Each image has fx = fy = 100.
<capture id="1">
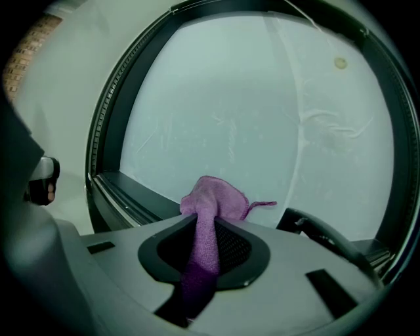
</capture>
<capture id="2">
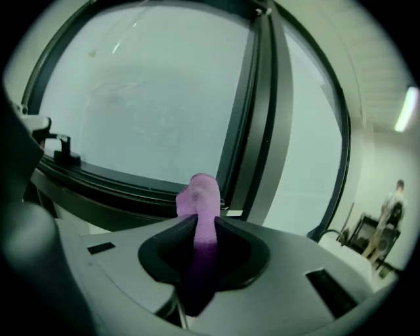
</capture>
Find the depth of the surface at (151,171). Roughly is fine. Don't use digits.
twenty-one centimetres
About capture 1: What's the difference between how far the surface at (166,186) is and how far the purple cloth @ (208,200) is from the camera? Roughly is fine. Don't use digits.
seven centimetres
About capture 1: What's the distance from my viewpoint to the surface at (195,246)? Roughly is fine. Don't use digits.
nine centimetres
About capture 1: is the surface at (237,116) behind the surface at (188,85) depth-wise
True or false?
false
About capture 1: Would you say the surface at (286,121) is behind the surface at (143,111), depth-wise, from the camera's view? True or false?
false
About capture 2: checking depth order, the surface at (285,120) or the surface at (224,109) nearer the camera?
the surface at (285,120)
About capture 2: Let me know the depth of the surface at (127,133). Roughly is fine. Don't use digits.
eighteen centimetres
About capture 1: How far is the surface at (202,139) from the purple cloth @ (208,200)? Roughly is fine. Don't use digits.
nine centimetres
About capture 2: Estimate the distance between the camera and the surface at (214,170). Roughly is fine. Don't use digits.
twenty-five centimetres
